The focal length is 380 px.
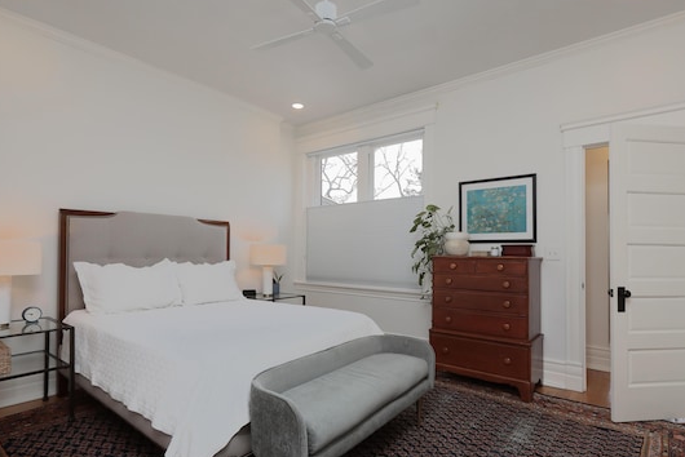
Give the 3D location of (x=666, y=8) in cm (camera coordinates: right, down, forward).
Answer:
(238, -161, 281)

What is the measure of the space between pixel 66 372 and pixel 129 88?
2.56 m

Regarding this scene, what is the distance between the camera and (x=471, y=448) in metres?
2.24

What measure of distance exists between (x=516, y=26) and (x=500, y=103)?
2.65 feet

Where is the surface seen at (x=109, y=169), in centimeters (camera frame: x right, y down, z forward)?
(-212, -53, 357)

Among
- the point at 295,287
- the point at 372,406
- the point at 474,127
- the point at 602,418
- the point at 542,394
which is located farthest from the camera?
the point at 295,287

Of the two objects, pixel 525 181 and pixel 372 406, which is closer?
pixel 372 406

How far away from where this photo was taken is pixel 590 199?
4.07 m

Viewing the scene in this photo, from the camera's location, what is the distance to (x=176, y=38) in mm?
3334

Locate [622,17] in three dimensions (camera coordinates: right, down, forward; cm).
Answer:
(213, -160, 292)

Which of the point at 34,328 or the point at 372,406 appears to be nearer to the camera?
the point at 372,406

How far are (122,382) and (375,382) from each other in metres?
1.45

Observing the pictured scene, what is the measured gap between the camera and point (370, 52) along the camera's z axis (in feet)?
11.4

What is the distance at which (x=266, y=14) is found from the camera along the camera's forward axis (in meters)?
2.98

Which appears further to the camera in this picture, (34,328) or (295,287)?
(295,287)

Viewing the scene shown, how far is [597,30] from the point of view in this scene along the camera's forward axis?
3.09 metres

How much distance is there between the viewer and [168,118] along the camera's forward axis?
13.2 ft

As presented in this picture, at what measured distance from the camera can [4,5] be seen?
2.98 metres

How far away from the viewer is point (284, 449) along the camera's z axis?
1616 millimetres

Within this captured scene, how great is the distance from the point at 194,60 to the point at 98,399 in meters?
2.97

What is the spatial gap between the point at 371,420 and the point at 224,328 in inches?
42.6

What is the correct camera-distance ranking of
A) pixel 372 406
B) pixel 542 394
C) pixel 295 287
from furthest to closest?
pixel 295 287
pixel 542 394
pixel 372 406

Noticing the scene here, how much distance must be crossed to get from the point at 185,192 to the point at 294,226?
5.53 feet
